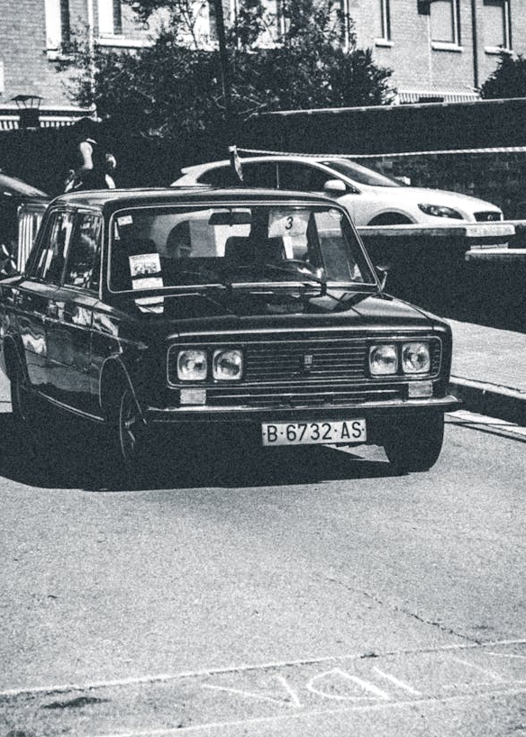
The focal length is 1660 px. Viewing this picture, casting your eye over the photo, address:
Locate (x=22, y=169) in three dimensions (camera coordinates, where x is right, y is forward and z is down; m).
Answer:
(-4.80, 33.07, -3.95)

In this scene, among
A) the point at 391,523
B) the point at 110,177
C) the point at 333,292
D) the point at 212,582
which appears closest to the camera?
the point at 212,582

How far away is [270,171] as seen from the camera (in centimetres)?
2365

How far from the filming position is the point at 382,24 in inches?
1806

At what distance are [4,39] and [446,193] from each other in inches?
746

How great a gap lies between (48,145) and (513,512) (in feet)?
85.0

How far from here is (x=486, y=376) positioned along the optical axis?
40.7 feet

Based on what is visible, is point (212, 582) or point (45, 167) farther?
point (45, 167)

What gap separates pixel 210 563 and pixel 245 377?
175 cm

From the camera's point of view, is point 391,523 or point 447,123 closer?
point 391,523

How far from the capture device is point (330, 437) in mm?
8497

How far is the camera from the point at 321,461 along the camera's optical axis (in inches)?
377

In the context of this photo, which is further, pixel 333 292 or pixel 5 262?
pixel 5 262

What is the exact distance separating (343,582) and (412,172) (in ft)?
67.1

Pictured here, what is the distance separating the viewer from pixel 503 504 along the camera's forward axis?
27.1 ft

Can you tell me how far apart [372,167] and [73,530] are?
2007 centimetres

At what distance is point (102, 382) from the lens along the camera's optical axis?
28.8 feet

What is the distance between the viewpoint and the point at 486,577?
6621 millimetres

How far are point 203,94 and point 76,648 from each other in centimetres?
2555

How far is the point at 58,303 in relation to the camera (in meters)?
9.67

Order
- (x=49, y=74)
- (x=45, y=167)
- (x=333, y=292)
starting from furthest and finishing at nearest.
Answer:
(x=49, y=74) → (x=45, y=167) → (x=333, y=292)

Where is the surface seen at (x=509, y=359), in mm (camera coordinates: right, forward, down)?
(2001, 13477, -77)

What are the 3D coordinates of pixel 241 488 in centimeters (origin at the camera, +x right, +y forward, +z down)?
(-11, 864, 63)
